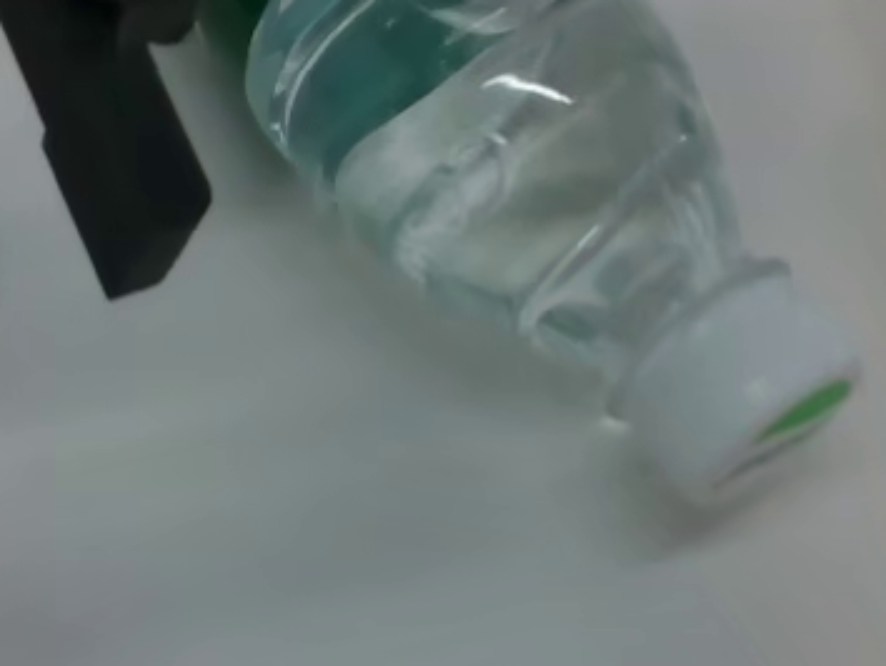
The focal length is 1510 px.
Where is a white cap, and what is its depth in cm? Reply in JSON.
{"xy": [752, 374], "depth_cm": 20.3}
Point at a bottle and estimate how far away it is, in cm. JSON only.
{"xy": [456, 63], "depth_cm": 21.5}
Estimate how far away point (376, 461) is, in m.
0.245
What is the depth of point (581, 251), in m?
0.216
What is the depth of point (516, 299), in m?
0.224
